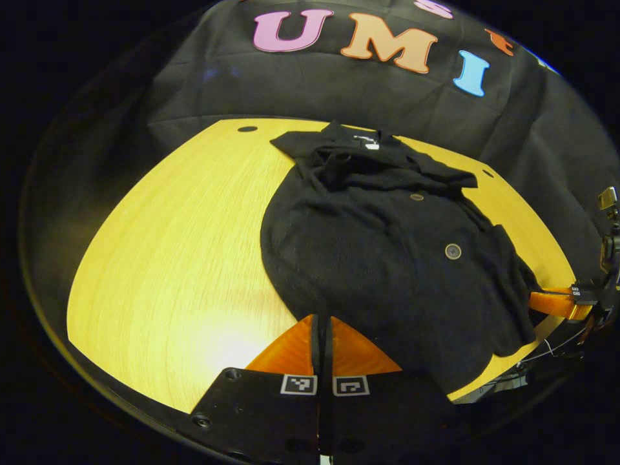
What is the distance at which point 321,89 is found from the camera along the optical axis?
1.887ft

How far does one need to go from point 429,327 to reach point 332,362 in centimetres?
10.6

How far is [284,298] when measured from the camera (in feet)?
0.518

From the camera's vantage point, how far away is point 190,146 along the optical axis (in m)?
0.369

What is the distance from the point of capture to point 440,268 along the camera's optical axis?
7.01 inches

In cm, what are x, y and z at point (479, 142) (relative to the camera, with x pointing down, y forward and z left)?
(-45.1, 56.8, -71.8)

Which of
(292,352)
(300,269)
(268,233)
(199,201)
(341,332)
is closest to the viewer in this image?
(292,352)

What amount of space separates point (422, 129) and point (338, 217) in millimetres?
744

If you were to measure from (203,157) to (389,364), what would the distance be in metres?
0.421

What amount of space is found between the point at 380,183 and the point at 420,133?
642 mm

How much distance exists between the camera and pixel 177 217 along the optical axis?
21.4cm

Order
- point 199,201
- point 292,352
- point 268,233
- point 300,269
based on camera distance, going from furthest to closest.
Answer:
point 199,201 → point 268,233 → point 300,269 → point 292,352

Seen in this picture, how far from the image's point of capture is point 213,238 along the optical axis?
198 millimetres

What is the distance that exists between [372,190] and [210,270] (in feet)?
0.747

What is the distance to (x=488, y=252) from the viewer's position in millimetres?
186

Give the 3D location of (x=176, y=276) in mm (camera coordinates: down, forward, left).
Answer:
(46, 161, 128)

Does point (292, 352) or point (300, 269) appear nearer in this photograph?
point (292, 352)

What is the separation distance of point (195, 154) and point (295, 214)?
0.289 metres

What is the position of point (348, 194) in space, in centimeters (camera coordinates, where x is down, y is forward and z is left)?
(-5.5, 25.5, -4.9)

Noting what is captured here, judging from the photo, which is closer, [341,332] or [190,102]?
[341,332]

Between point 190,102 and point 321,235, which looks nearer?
point 321,235

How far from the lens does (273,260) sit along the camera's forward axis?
0.181 meters

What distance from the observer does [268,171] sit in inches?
11.84
